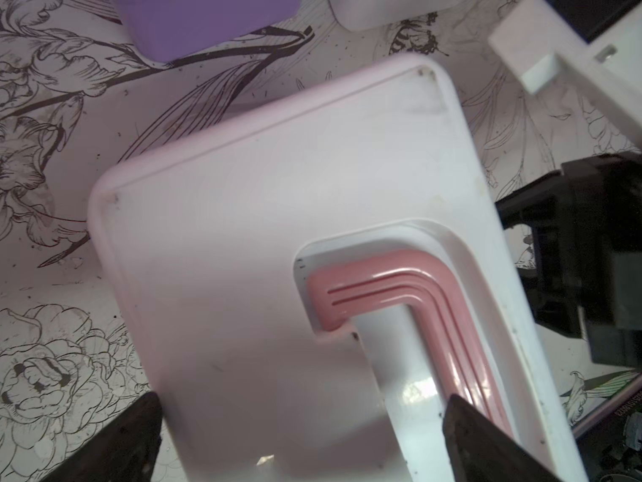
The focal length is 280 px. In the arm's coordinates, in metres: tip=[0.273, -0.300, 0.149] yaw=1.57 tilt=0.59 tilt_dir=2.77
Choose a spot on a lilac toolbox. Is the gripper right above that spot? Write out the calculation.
Lilac toolbox: pixel (172, 28)
Going straight down, the gripper lands at: (307, 409)
Error right in the image ≈ -0.068 m
Error up in the image ≈ 0.199 m
Image right, in the arm's axes = (cos(yaw), sin(yaw)) = (cos(1.57), sin(1.57)) = (0.001, 1.000)
Image up, in the arm's axes = (-sin(yaw), cos(yaw)) = (-1.000, 0.001)
Move = error right × image right + error up × image up = -0.068 × (0.001, 1.000) + 0.199 × (-1.000, 0.001) = (-0.199, -0.068) m
New position = tip + move = (0.273, -0.300) + (-0.199, -0.068) = (0.074, -0.368) m
Length of the move = √((-0.199)² + (-0.068)²) = 0.210 m
Lined up (within 0.02 m)? 0.210 ≥ 0.02, so no
